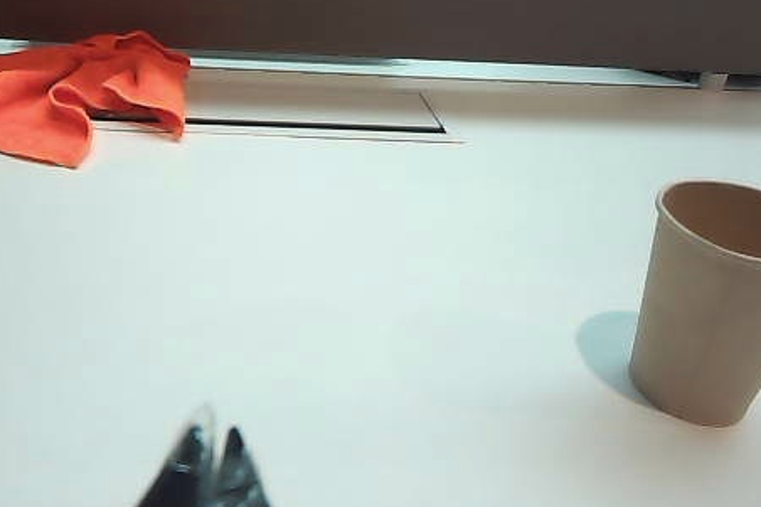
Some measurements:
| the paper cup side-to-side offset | right by 18.6 centimeters |
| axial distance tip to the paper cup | 17.9 centimeters |
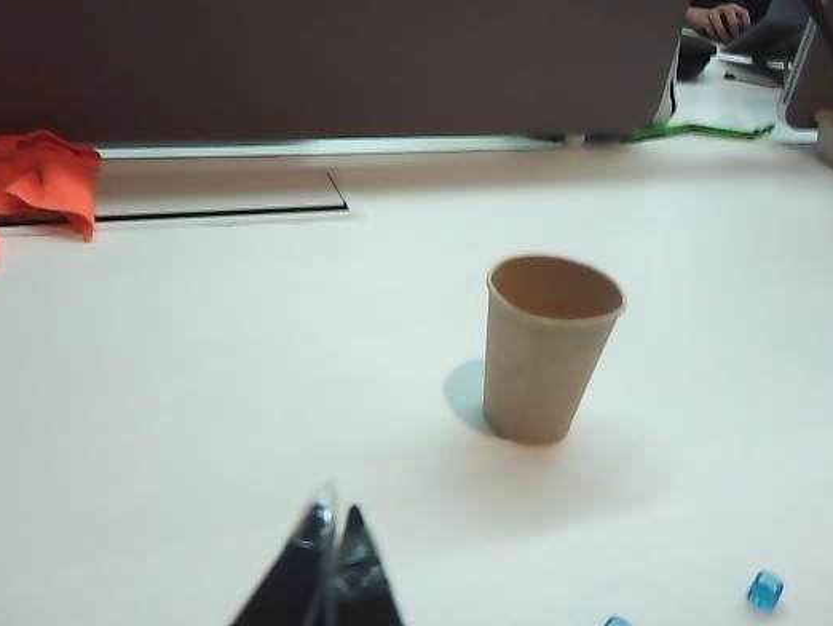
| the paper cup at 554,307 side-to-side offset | right by 9.6 centimeters |
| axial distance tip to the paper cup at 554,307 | 29.1 centimeters |
